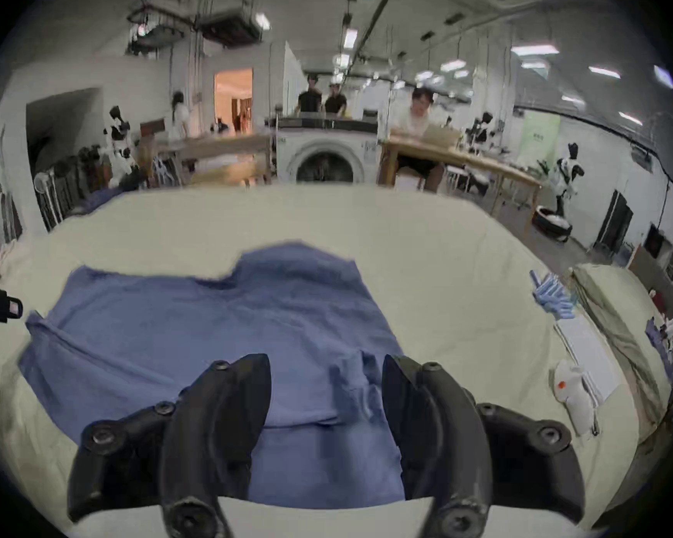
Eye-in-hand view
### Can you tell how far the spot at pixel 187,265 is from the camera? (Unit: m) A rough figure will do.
0.35 meters.

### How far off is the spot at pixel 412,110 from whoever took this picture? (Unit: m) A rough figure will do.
Looks like 1.61 meters.

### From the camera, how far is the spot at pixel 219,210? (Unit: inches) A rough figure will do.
Close to 22 inches.

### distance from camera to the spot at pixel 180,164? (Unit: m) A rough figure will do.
Its depth is about 1.31 meters.

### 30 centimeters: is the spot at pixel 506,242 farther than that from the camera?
yep

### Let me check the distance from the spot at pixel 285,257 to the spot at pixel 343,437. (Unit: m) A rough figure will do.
It's about 0.24 meters.

